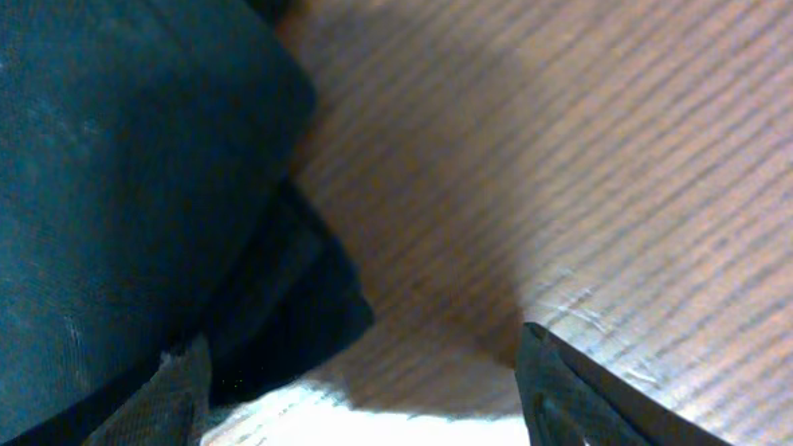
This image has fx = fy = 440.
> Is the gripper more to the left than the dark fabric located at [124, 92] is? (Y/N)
N.
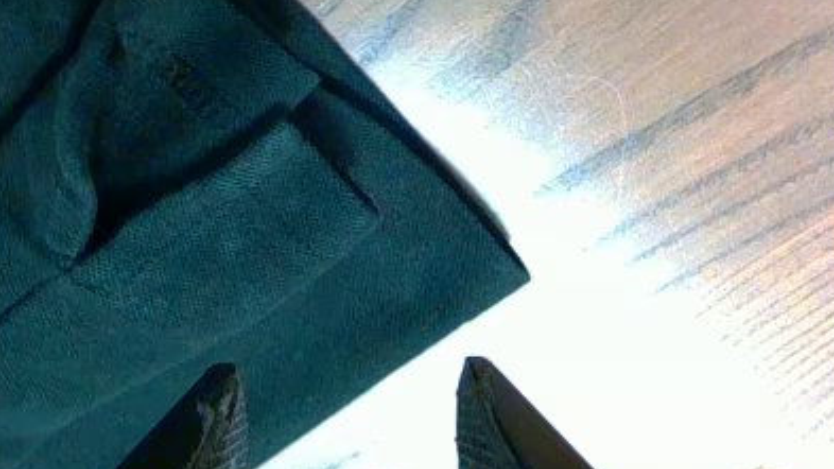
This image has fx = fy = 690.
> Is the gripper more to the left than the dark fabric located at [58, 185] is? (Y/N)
N.
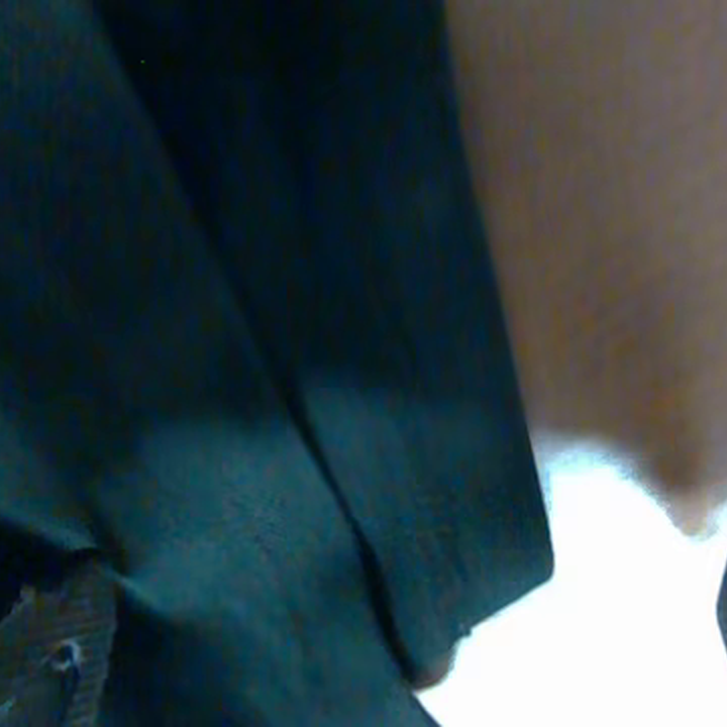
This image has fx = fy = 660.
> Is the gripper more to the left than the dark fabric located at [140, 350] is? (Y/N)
N.
